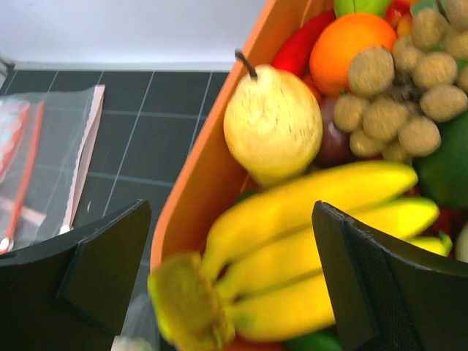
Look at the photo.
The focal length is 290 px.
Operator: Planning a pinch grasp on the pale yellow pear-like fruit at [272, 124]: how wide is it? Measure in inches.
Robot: About 2.8 in.
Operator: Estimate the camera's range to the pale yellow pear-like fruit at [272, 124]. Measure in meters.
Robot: The pale yellow pear-like fruit at [272, 124] sits about 0.182 m away.
